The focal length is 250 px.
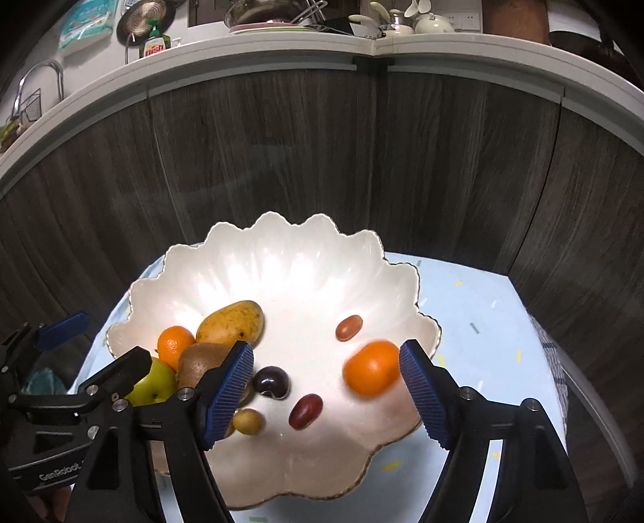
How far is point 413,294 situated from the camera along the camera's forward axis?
0.20 metres

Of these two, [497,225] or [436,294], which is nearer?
[436,294]

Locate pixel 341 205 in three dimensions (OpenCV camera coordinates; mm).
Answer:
(38, -172, 570)

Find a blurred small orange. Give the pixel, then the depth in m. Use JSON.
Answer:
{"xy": [372, 368], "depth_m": 0.164}

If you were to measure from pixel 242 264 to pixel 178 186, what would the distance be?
240 mm

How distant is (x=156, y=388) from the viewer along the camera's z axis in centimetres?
13.7

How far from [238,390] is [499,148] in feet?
1.30

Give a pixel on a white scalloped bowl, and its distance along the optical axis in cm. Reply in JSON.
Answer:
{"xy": [282, 258], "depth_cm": 28.1}

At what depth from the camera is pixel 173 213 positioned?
1.280 feet

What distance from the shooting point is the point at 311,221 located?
27.3 centimetres

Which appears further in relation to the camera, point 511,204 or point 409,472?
point 511,204

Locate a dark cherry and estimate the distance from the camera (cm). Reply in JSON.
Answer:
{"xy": [272, 382], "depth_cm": 17.7}

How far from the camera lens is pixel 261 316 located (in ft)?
0.75

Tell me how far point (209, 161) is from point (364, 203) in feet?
1.24

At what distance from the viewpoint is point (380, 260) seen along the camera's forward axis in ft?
0.76

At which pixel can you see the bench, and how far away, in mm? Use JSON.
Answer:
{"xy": [475, 322], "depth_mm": 240}

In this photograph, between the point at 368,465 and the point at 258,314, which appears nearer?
the point at 368,465

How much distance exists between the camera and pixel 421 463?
0.14m

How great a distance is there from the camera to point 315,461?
13.4 cm

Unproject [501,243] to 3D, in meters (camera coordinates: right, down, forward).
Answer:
(0.270, -0.054, 0.310)

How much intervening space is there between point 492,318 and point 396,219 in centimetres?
34.6
